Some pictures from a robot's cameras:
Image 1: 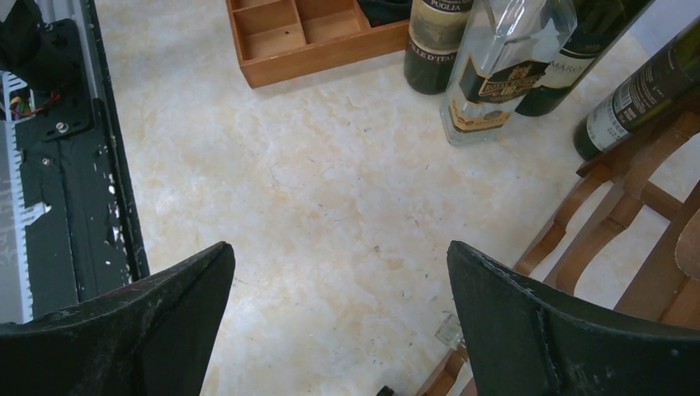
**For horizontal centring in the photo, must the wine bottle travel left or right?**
left

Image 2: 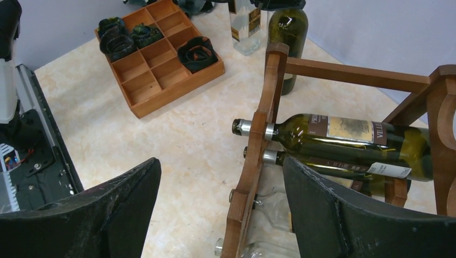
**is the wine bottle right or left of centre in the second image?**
right

